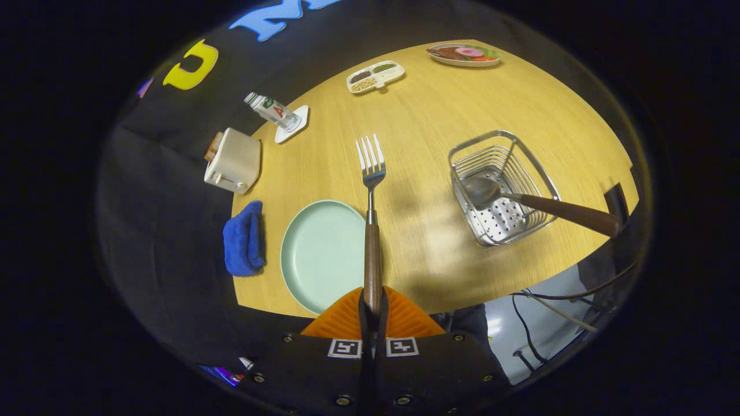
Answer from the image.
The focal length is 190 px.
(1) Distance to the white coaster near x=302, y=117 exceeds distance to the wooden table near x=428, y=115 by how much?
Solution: By about 17.2 centimetres.
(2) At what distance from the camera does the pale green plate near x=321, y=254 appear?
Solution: The camera is 30.3 centimetres from the pale green plate near x=321, y=254.
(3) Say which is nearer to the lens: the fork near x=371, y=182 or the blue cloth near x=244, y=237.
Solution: The fork is nearer.
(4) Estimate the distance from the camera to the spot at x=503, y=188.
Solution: About 19.8 centimetres.
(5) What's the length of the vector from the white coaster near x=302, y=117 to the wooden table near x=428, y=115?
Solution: The distance is about 36.9 centimetres.
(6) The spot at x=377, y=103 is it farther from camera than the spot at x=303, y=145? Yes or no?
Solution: no
